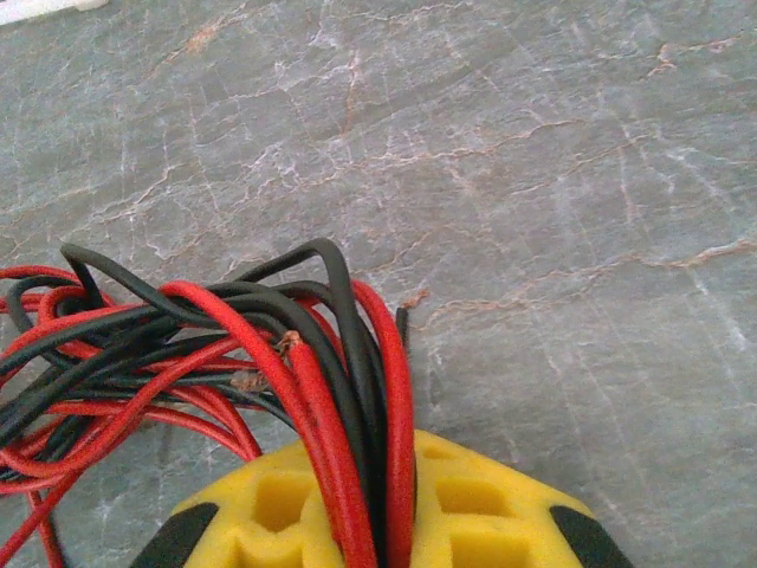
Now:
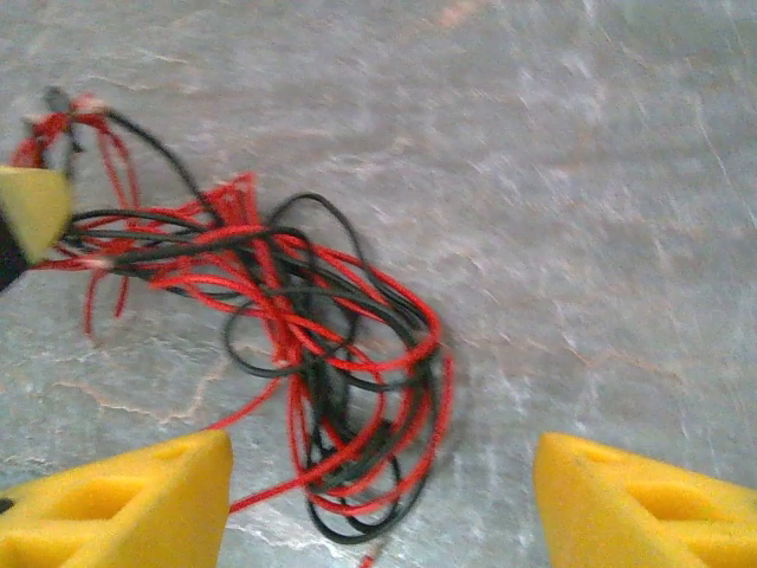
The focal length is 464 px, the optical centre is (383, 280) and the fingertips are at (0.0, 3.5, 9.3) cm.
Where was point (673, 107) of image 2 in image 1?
[425, 45]
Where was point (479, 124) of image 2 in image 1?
[244, 124]
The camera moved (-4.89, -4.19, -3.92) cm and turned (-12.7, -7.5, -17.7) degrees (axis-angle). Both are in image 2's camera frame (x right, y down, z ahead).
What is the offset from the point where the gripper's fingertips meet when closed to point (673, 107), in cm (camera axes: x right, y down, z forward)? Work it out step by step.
In image 1: (425, 45)
Lens distortion: small
Corrected for the turn = (425, 45) rotated by (12.7, 7.5, 17.7) degrees = (600, -72)
Shift in y = -72 − 107 = -179 px
Pixels from centre = -72 − 280 = -352 px
Depth = (focal length × move down − pixels from centre × move ahead) / shift = (464 × (-4.19) − (-352) × (-3.92)) / (-179) = (-1944.16 − 1379.84) / (-179) = -3324 / (-179) = 18.6 cm
Right of the camera ≈ 11.8 cm
Down from the camera ≈ -7.0 cm
From the fingertips = (right, down, depth) − fingertips = (11.8, -7.0, 18.6) − (0.0, 3.5, 9.3) = (11.8, -10.5, 9.3) cm
Is that point where the fingertips would close? no
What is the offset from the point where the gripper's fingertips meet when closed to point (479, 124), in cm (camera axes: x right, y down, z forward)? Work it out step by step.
In image 1: (244, 124)
Lens distortion: small
Corrected for the turn = (244, 124) rotated by (12.7, 7.5, 17.7) degrees = (370, -25)
Shift in y = -25 − 124 = -149 px
Pixels from centre = -25 − 280 = -305 px
Depth = (focal length × move down − pixels from centre × move ahead) / shift = (464 × (-4.19) − (-305) × (-3.92)) / (-149) = (-1944.16 − 1195.6) / (-149) = -3139.76 / (-149) = 21.1 cm
Right of the camera = (x − centre x) × depth / focal length = (479 − 383) × 21.1 / 464 = 4.4 cm
Down from the camera = (y − centre y) × depth / focal length = (124 − 280) × 21.1 / 464 = -7.1 cm
From the fingertips = (right, down, depth) − fingertips = (4.4, -7.1, 21.1) − (0.0, 3.5, 9.3) = (4.4, -10.6, 11.8) cm
Is that point where the fingertips would close? no
